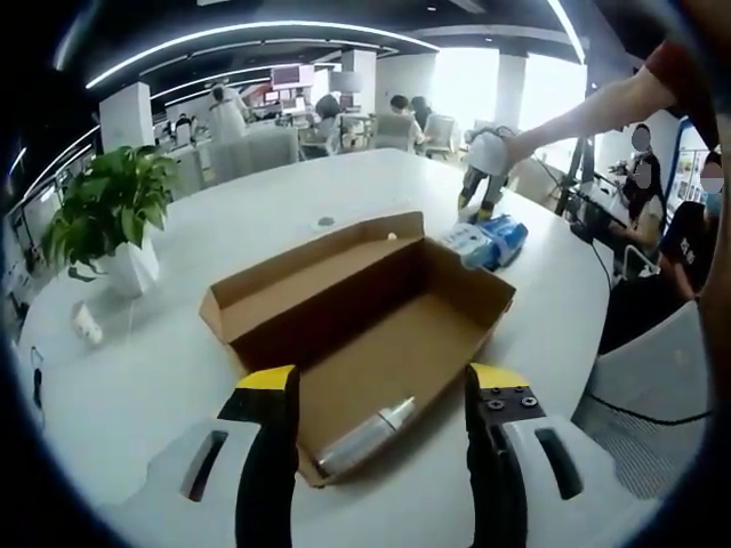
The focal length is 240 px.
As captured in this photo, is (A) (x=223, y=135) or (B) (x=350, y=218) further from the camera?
(A) (x=223, y=135)

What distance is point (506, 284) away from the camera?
0.267m

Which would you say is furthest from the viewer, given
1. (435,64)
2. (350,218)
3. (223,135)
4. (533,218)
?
(435,64)

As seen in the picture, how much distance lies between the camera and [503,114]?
139.85 inches

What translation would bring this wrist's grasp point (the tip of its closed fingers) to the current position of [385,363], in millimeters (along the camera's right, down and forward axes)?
(14, 67, 151)

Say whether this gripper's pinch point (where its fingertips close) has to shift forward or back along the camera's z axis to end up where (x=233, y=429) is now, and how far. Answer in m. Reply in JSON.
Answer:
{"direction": "back", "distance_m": 0.070}

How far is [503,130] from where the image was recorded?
36.8cm

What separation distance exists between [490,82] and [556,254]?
4.979m

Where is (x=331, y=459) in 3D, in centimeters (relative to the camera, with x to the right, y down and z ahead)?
(-4.0, 17.5, 16.4)

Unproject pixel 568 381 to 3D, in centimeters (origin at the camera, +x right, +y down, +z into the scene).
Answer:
(27.8, 16.7, 23.5)

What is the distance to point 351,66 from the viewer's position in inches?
176.10

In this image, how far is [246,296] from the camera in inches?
13.00

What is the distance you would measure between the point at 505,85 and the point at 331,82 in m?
3.297

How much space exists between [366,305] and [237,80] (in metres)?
6.742

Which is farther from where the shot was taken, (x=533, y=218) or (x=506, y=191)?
(x=506, y=191)

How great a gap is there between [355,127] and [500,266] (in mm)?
3982

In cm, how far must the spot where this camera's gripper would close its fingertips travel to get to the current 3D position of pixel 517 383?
7.7

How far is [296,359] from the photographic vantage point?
25.8cm

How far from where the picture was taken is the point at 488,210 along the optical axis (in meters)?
0.456

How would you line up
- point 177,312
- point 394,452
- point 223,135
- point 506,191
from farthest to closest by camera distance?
1. point 223,135
2. point 506,191
3. point 177,312
4. point 394,452

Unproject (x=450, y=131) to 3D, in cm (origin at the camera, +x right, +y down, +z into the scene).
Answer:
(110.9, -199.2, 307.1)

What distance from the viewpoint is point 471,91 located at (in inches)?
147.84

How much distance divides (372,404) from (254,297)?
230 millimetres

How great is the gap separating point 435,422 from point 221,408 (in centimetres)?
25.2

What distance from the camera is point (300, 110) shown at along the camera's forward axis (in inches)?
110.46

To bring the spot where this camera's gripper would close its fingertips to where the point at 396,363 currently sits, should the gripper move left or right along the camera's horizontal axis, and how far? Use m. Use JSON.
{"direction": "right", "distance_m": 0.028}
